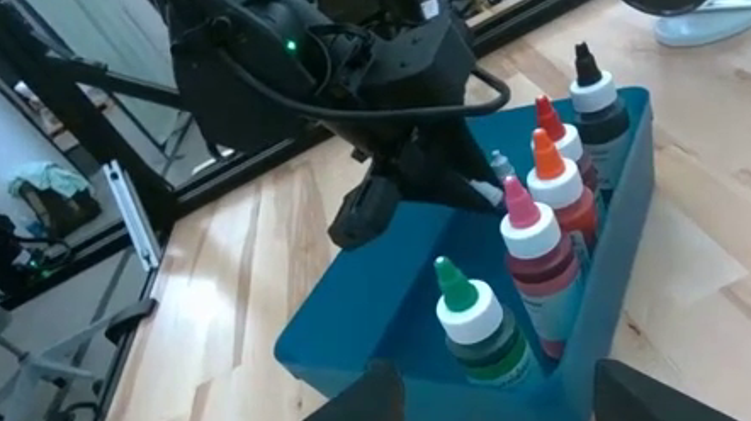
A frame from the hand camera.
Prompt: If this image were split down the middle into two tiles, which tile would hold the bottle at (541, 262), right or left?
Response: right

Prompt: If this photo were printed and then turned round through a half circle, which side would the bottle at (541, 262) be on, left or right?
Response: left

